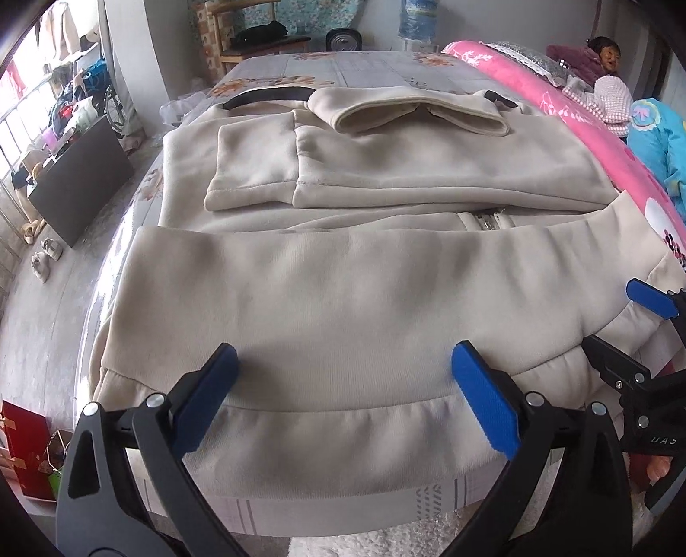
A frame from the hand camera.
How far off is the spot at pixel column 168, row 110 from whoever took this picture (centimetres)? Around 101.2cm.
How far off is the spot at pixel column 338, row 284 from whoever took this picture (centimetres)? Around 12.7cm.
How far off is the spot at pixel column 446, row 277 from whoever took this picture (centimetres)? Around 12.9cm.
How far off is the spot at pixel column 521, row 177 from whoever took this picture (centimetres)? Around 16.3cm.
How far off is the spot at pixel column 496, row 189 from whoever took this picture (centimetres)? Around 15.6cm.
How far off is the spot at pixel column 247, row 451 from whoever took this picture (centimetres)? Around 8.7cm.
